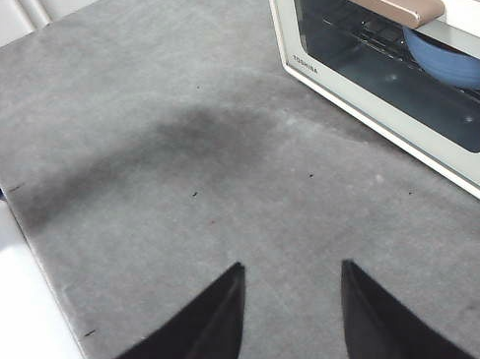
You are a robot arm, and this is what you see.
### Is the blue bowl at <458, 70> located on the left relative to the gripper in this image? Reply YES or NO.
NO

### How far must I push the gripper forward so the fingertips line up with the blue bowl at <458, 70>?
Around 9.0 inches to go.

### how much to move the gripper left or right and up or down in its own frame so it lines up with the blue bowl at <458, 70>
You'd move 4.8 inches to the right and 0.9 inches up.

